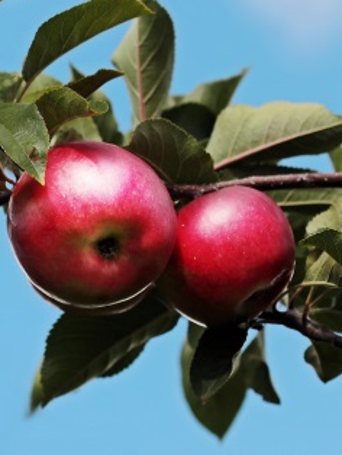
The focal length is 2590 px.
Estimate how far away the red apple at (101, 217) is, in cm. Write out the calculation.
Edge pixels: (94, 141), (94, 313)
Physical size ≈ 7.3 cm
Size in pixels = 313 - 141 = 172 px
Distance = focal length × physical size / size in pixels = 2590 × 7.3 / 172 = 109.9 cm
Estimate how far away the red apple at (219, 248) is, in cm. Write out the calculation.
Edge pixels: (226, 186), (226, 324)
Physical size ≈ 5.9 cm
Size in pixels = 324 - 186 = 138 px
Distance = focal length × physical size / size in pixels = 2590 × 5.9 / 138 = 110.7 cm
